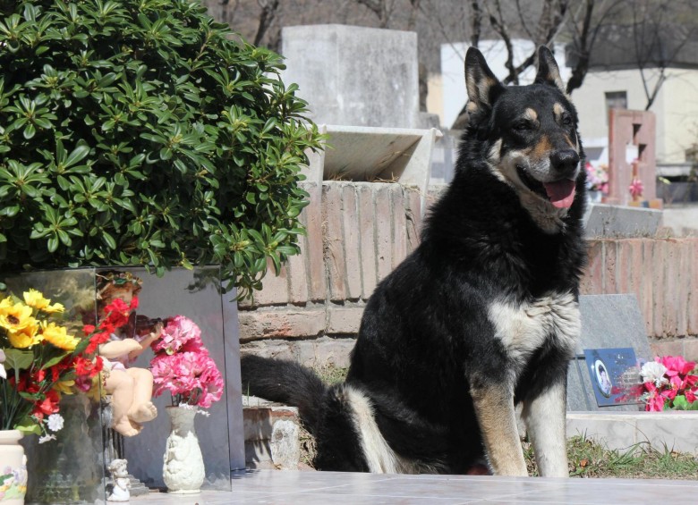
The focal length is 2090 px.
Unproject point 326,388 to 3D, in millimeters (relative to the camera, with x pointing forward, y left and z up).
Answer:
(11437, 125, -744)

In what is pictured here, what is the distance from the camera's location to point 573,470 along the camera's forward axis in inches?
451

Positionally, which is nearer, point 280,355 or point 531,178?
point 531,178

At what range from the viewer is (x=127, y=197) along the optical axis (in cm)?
765

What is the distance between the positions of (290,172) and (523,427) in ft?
13.2

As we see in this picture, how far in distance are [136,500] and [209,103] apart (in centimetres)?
161

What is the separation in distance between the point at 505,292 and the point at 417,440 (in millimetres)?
1285

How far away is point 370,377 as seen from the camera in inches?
434

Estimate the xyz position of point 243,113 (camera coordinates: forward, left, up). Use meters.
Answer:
(8.42, 0.42, 0.56)

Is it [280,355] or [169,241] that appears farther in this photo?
[280,355]

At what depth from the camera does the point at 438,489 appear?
8281 millimetres

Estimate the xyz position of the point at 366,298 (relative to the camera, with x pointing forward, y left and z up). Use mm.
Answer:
(13852, -116, -302)

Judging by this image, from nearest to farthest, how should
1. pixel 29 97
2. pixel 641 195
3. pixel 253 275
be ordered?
pixel 29 97
pixel 253 275
pixel 641 195

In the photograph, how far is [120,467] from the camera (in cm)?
816

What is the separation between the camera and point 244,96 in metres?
8.45

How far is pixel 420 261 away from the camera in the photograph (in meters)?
10.7

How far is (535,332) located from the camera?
9805mm

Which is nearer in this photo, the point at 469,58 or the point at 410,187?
the point at 469,58

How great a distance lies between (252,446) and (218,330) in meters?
1.27

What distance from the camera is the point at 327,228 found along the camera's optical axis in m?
13.4

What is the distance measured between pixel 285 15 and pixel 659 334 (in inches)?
1411

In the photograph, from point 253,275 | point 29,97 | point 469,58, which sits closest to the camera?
point 29,97

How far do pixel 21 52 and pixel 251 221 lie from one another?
1.64 meters
